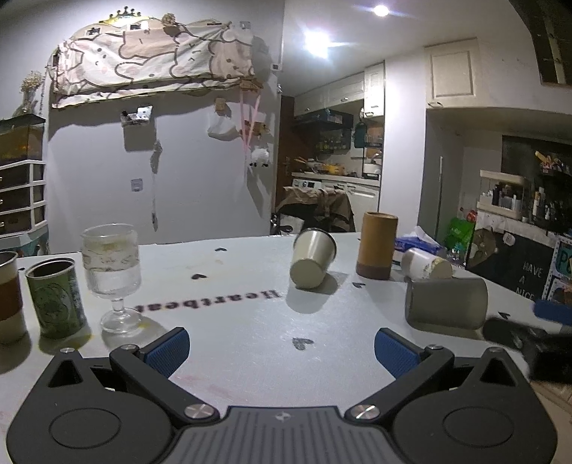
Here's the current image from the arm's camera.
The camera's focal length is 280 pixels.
Does the point at (x=352, y=70) fall at a range of less than 1 meter from the camera?
[1] No
[2] Yes
1
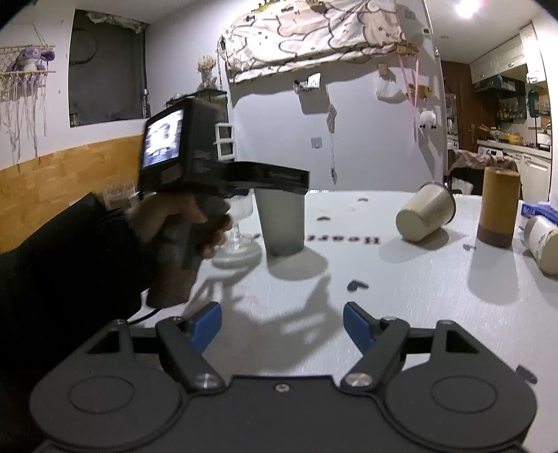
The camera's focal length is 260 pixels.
Does the point at (x=377, y=267) fall at a range of less than 0.4 meters from the camera?
[1] Yes
[2] No
1
